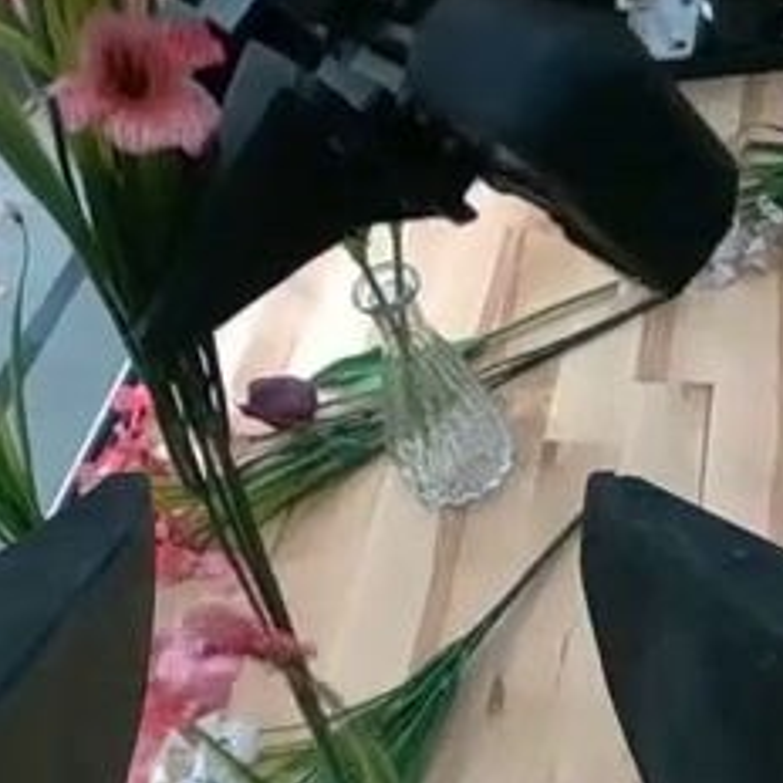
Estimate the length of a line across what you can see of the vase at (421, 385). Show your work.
True size: about 5.1 cm
Opposite edges: (382, 407), (465, 361)
Size in the image = sqrt((465 - 382)^2 + (407 - 361)^2) = 95 px
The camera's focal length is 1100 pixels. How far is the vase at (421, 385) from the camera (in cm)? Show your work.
Depth = focal length * true size / size in the image = 1100 * 5.1 / 95 = 59.1 cm
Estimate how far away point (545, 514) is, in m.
0.584
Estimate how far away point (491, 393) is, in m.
0.652
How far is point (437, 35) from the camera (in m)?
0.183
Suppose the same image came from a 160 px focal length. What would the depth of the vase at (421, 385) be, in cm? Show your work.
Depth = focal length * true size / size in the image = 160 * 5.1 / 95 = 8.6 cm
